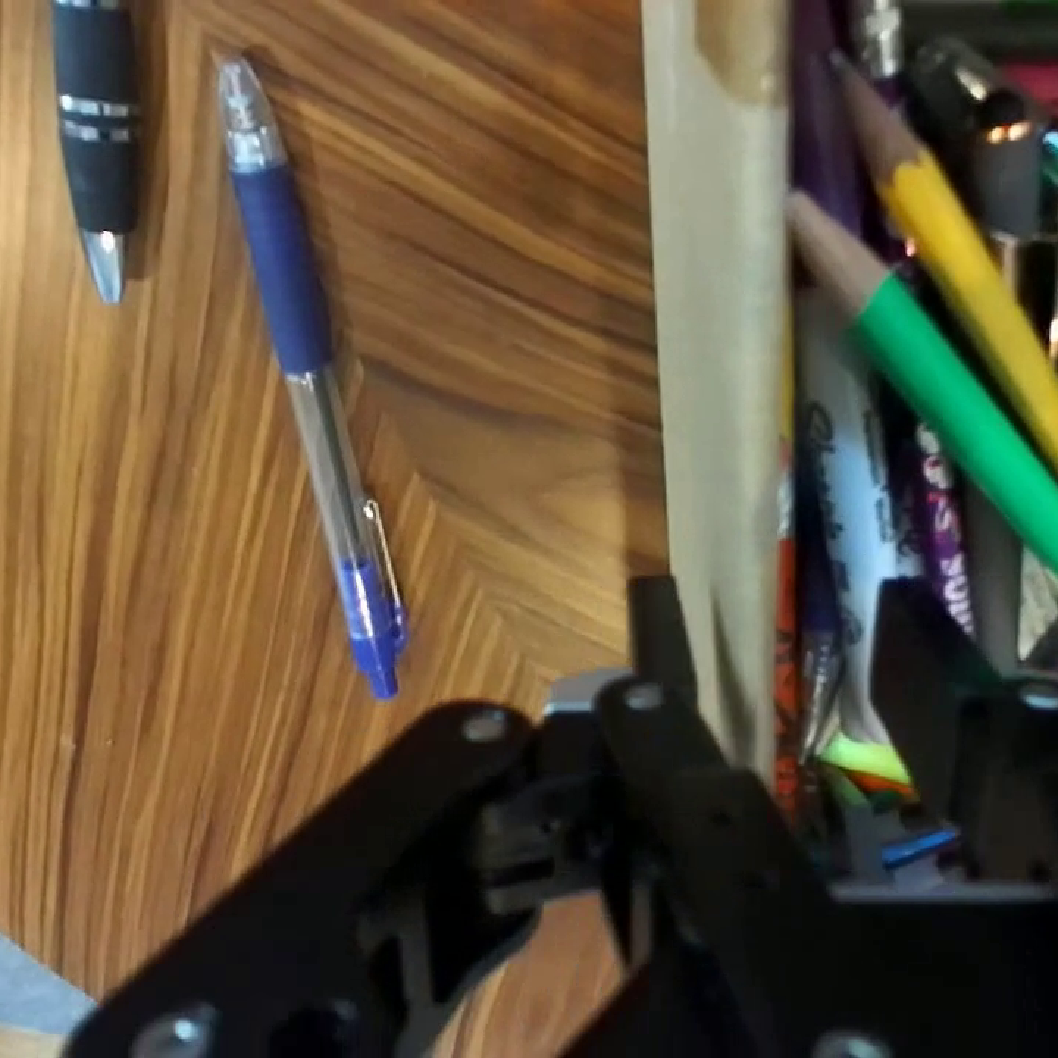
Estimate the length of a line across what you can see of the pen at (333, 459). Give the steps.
Physical span ≈ 14.2 cm
Edges: (230, 58), (394, 692)
Span in the image = √((394 - 230)² + (692 - 58)²) = 655 px
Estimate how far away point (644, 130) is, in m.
0.198
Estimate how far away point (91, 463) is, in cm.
23.4
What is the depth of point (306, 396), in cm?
21.7
